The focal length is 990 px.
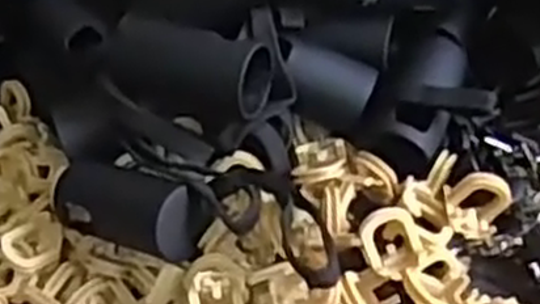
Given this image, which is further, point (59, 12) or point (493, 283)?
point (59, 12)

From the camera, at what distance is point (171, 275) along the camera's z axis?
398mm

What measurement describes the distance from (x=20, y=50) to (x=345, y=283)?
0.202 m

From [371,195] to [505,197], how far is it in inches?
2.07

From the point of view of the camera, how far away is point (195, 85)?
414mm

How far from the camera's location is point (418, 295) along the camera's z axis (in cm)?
37.1

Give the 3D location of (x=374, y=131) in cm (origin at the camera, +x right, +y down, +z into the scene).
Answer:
(4.3, -0.8, 41.3)

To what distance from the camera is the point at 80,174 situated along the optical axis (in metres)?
0.414

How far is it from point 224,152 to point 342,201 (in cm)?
5.1

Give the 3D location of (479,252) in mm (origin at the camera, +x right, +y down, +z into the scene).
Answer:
(85, 41, 409)

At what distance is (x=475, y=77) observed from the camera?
44.0cm

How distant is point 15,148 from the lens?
1.468 ft

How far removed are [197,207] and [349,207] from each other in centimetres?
6.2

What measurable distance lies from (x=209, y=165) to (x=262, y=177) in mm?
23

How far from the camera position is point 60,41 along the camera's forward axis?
44.6 cm

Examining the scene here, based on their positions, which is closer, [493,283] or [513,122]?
[493,283]

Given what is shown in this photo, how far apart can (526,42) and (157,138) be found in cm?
16.3

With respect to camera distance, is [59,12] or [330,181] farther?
[59,12]

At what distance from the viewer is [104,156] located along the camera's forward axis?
42.1 centimetres

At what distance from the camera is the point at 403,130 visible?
1.325 feet

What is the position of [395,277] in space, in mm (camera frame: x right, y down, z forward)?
(47, 47, 379)
